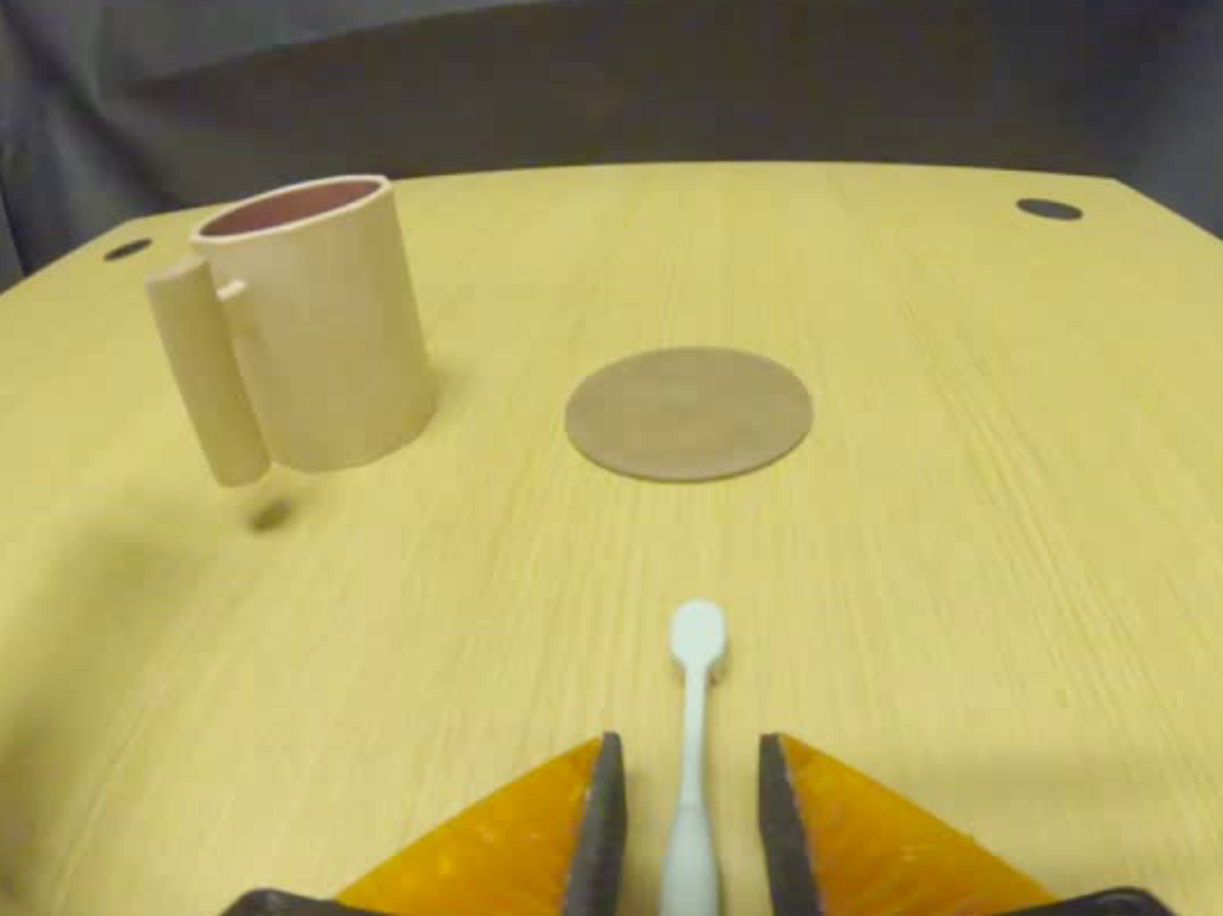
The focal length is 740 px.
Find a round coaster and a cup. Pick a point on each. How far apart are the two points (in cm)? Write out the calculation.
Round coaster: pixel (691, 414), depth: about 28.8 cm
Cup: pixel (282, 310), depth: about 21.7 cm
Difference in the image plane: about 14.1 cm
Depth difference = 28.8 - 21.7 = 7.1 cm
Straight-line distance = sqrt(difference in the image plane^2 + depth difference^2) = sqrt(14.1^2 + 7.1^2) = 15.8 cm
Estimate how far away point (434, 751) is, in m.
0.156
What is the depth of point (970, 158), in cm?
60.3
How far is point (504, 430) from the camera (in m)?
0.283
